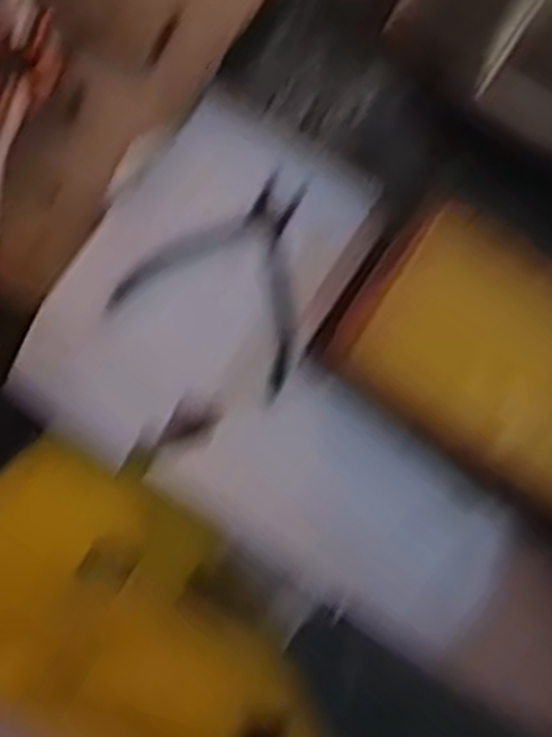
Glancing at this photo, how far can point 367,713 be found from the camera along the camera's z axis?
57.49 inches

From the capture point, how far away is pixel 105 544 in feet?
2.012

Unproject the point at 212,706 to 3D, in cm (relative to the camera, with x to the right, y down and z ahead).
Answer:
(-3.7, 19.2, 57.8)

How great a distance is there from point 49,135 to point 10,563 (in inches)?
11.81

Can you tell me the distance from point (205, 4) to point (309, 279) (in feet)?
0.752

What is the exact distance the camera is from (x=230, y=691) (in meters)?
0.584

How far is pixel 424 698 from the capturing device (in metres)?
1.375

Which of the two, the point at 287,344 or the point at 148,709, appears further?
the point at 287,344

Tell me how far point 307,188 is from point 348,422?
0.536 feet

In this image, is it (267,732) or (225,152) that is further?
(225,152)

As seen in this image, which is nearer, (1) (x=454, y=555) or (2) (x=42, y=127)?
(1) (x=454, y=555)

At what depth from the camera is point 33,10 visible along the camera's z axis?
639 mm

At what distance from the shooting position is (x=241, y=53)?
2.201 feet

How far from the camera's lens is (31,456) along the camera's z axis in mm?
644

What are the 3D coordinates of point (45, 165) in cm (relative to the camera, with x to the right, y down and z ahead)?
(-16.8, -14.8, 68.1)

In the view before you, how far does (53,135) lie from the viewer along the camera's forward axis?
684mm

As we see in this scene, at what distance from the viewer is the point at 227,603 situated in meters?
0.649

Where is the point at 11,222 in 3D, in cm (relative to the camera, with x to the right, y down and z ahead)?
(-18.8, -10.4, 66.9)

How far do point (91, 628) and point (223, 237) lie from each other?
0.861 feet

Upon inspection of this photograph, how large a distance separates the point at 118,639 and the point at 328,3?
0.456 metres

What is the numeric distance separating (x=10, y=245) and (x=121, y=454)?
0.170 meters
